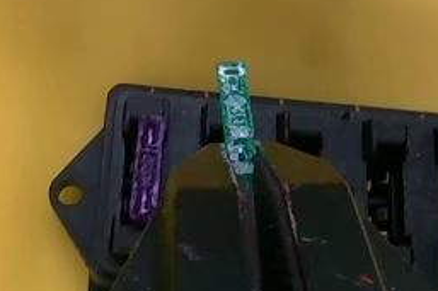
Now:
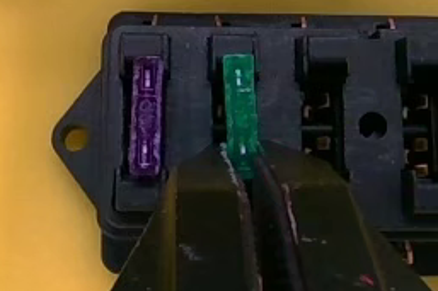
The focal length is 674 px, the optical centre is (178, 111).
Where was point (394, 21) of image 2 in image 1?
[360, 109]
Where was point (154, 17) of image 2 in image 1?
[151, 89]
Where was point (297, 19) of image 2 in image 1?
[278, 102]
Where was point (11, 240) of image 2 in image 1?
out of view
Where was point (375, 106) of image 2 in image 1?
[344, 179]
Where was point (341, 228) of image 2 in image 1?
on the gripper
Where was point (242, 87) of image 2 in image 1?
moved
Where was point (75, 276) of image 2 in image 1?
out of view
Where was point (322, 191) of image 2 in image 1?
on the gripper
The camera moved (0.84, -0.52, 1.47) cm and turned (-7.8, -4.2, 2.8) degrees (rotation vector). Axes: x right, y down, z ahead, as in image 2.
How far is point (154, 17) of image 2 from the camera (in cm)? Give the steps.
In image 1: (151, 89)
Lens distortion: small
Without the rotation = (151, 89) rotated by (7.8, 4.2, -2.8) degrees = (197, -4)
Parallax in x = 197 - 154 = 43 px
Pixels from centre = 197 - 178 = 19 px
Depth = (focal length * move right - pixels from centre * move ahead) / parallax = (674 * 0.84 - 19 * 1.47) / 43 = (566.16 - 27.93) / 43 = 538.23 / 43 = 12.5 cm
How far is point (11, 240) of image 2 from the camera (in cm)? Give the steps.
In image 1: out of view, so can't triangulate
Depth ≈ 13.1 cm
